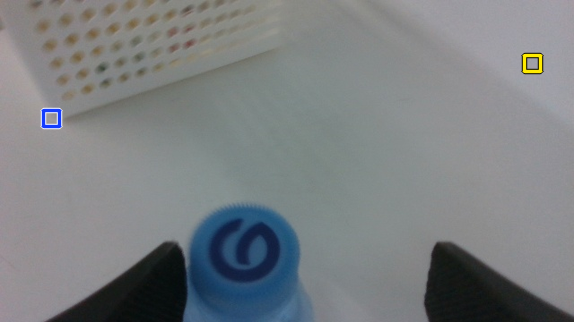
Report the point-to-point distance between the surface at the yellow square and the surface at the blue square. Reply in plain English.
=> That's roughly 471 mm.
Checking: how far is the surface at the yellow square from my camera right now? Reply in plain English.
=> It's roughly 418 mm from the lens.
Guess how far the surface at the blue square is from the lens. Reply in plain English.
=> It's about 369 mm away.
